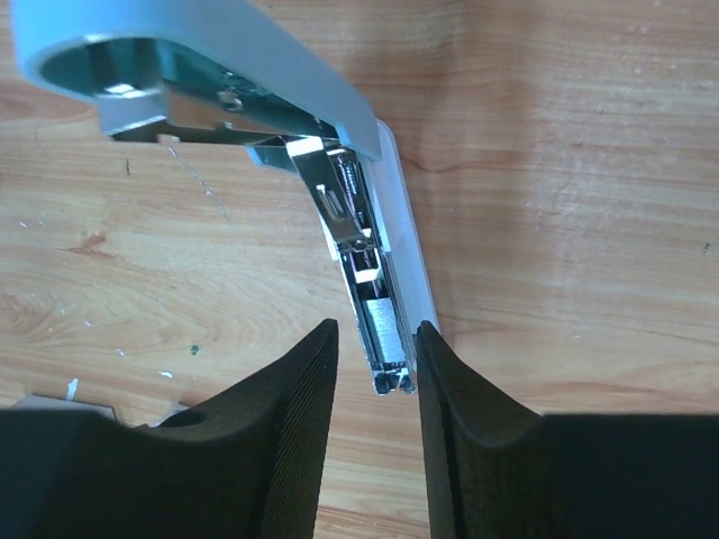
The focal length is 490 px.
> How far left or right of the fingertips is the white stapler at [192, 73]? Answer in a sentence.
Centering the tool tip on the white stapler at [192, 73] calls for a sideways translation of 2.6 centimetres left.
